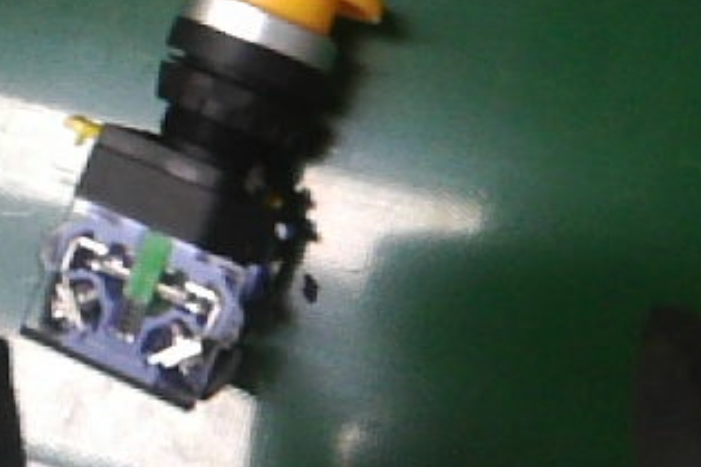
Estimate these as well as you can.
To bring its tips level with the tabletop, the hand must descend 8.1 centimeters.
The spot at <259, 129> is 2.9 centimeters above the tabletop.
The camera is 20.1 centimeters above the tabletop.
